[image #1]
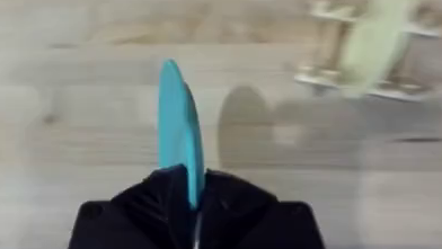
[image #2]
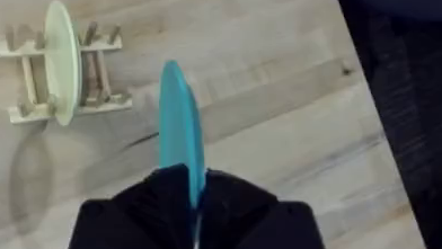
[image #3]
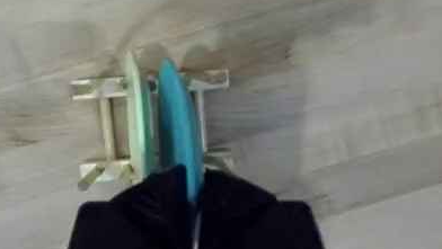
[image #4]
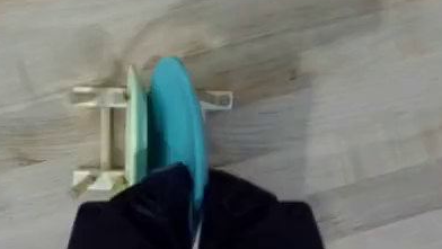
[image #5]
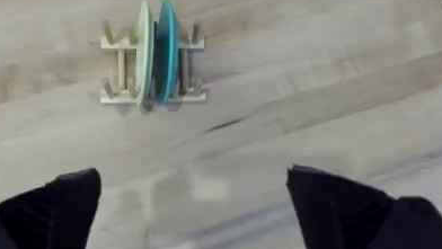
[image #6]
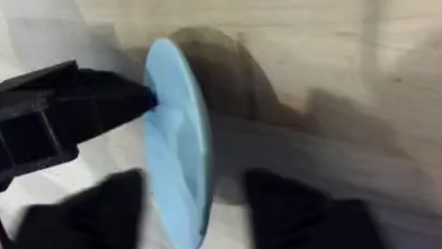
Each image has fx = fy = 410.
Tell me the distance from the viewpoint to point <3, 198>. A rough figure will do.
About 0.64 m.
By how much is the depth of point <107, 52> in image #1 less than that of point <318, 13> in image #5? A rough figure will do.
0.09 m.
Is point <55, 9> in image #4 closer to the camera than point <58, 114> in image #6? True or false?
False.
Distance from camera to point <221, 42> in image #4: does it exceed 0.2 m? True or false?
True.
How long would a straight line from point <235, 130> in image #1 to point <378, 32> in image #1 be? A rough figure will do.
About 0.17 m.
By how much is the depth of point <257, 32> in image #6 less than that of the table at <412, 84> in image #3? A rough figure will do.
0.18 m.
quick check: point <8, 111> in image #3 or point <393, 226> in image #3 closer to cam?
Point <8, 111> in image #3.
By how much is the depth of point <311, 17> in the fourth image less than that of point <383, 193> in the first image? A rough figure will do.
0.09 m.
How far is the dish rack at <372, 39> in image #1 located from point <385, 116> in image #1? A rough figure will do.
About 0.10 m.
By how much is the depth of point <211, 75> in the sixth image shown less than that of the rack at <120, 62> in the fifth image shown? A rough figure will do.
0.28 m.
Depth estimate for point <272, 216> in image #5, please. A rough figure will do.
About 0.50 m.
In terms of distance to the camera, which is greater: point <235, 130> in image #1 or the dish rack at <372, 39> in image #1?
Point <235, 130> in image #1.
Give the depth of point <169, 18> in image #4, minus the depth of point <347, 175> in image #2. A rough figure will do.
-0.25 m.
